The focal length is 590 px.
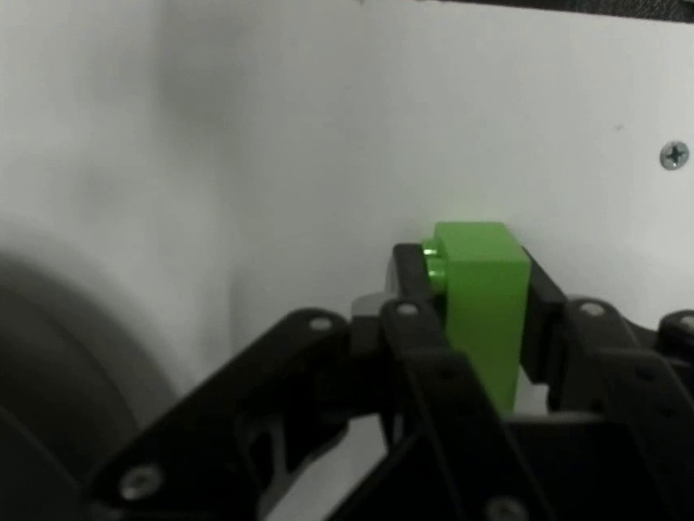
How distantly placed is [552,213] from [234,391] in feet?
0.380

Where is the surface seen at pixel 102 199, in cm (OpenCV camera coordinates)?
(-7.2, -1.8, 17.4)

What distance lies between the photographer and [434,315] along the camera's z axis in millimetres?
126

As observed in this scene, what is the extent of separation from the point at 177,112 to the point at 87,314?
2.80 inches

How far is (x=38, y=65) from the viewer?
16.3 centimetres

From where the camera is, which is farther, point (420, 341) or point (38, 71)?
point (38, 71)

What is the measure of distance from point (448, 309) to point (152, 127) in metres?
0.097

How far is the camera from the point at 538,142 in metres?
0.169

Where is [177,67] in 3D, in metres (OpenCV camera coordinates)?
(-0.047, -0.053, 0.163)

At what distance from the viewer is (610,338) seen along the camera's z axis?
0.115m

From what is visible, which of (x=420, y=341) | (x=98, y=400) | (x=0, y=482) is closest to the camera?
(x=420, y=341)

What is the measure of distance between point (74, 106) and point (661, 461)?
0.163 meters

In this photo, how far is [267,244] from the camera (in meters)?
0.177

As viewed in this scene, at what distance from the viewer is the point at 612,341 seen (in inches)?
4.46

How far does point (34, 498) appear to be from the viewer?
201mm

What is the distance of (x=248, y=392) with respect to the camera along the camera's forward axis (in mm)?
99

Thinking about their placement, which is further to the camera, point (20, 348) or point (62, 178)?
point (62, 178)

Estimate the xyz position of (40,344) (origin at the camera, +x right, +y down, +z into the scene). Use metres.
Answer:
(-0.072, 0.020, 0.139)

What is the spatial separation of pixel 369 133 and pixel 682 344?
9.5 centimetres

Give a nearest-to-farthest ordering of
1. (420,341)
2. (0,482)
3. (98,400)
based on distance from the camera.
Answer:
(420,341)
(98,400)
(0,482)

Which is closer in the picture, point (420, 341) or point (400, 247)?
point (420, 341)

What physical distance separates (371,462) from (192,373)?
68 mm

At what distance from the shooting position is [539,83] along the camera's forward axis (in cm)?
16.6
